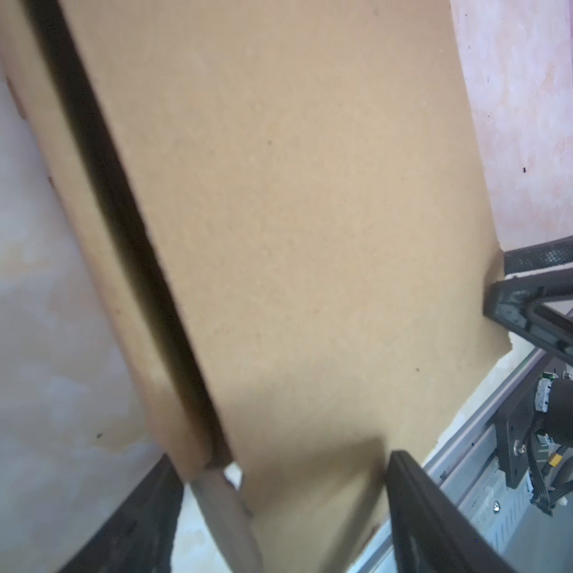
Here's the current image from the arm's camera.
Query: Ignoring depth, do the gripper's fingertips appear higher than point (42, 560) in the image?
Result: yes
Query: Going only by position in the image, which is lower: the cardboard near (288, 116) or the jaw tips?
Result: the jaw tips
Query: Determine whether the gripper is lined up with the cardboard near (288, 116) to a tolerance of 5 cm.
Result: no
